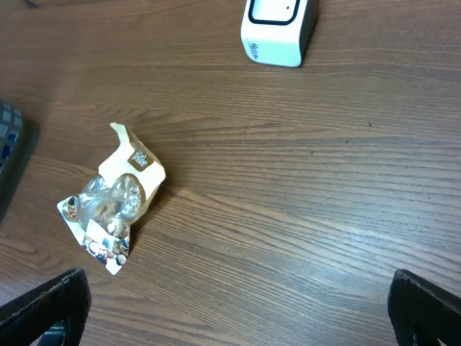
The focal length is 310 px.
[request] Vector, fingertips to the packet, camera axes x right, y down, z forward, m.
[reply] (-0.205, 0.027, 0.370)
[request] State the position of the white barcode scanner relative to the fingertips of the gripper as x, y, z values in m, with the camera axes being x right, y down, z forward.
[reply] (0.057, -0.236, 0.320)
